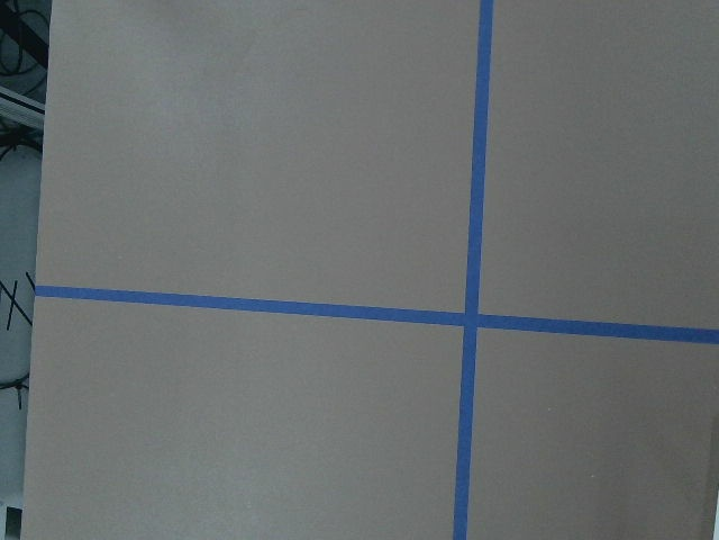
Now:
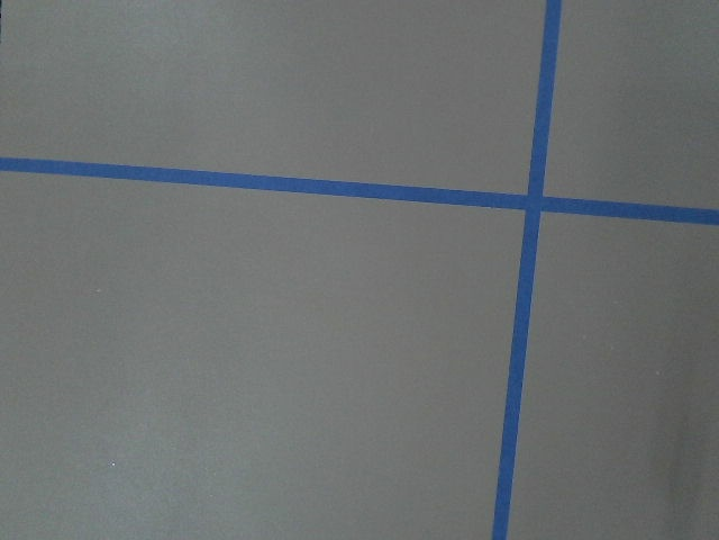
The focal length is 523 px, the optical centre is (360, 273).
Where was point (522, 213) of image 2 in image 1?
[462, 328]
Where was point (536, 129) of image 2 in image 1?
[470, 258]
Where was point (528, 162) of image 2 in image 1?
[465, 285]
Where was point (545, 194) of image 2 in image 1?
[479, 312]
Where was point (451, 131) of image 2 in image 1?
[399, 260]
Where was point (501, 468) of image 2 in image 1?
out of view
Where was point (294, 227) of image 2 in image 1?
[275, 341]
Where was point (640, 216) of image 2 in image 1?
[565, 331]
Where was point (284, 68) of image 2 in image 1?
[265, 212]
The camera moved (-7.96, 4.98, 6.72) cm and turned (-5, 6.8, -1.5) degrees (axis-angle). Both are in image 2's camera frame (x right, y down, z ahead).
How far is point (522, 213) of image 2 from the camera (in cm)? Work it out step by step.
In image 1: (462, 328)
Lens distortion: small
With the camera's turn undone = (462, 328) rotated by (5, -6.8, 1.5) degrees = (397, 283)
Shift in x = 397 - 522 = -125 px
Pixels from centre = 397 - 360 = 37 px
Depth = (focal length * move right - pixels from centre * move ahead) / shift = (523 * (-7.96) - 37 * 6.72) / (-125) = (-4163.08 - 248.64) / (-125) = -4411.72 / (-125) = 35.3 cm
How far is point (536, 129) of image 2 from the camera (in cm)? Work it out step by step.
In image 1: (470, 258)
Lens distortion: small
With the camera's turn undone = (470, 258) rotated by (5, -6.8, 1.5) degrees = (408, 215)
Shift in x = 408 - 536 = -128 px
Pixels from centre = 408 - 360 = 48 px
Depth = (focal length * move right - pixels from centre * move ahead) / shift = (523 * (-7.96) - 48 * 6.72) / (-128) = (-4163.08 - 322.56) / (-128) = -4485.64 / (-128) = 35.0 cm
